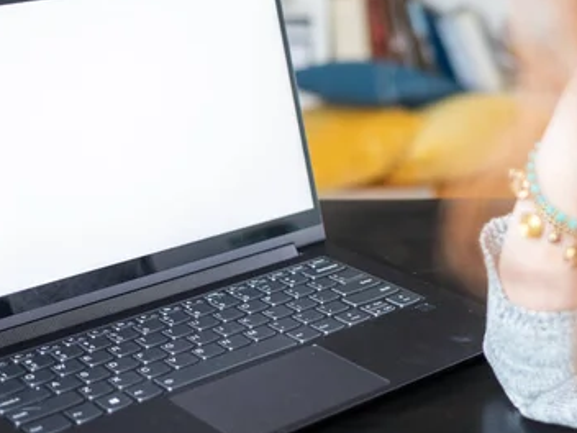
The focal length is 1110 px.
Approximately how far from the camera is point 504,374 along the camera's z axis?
79cm

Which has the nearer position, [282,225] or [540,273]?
[540,273]

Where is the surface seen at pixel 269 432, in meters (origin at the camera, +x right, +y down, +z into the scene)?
(-0.01, 0.14, 0.75)

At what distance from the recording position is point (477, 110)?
2.54m

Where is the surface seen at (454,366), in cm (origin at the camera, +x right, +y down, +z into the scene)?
(13, 11, 85)

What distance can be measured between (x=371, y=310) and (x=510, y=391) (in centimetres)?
18

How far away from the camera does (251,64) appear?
1083 mm

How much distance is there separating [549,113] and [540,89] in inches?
3.8

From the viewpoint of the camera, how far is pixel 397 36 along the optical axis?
2980 mm

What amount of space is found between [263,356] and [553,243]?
24 centimetres

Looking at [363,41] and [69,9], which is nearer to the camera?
[69,9]

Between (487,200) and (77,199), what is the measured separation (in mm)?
491

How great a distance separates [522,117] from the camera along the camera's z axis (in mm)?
927

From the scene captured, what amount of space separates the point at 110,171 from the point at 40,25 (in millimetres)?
138

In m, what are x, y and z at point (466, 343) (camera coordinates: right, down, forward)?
(0.14, 0.10, 0.88)

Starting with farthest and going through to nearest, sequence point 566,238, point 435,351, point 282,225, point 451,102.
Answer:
point 451,102
point 282,225
point 435,351
point 566,238

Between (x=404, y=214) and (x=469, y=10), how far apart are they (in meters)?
1.91

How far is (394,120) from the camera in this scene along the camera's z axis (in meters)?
2.56

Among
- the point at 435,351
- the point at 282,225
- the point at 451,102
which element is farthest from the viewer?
the point at 451,102

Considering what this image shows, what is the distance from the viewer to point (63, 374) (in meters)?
0.82

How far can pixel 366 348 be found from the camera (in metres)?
0.87

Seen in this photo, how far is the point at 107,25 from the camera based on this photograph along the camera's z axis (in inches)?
39.4

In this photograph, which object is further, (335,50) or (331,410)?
(335,50)
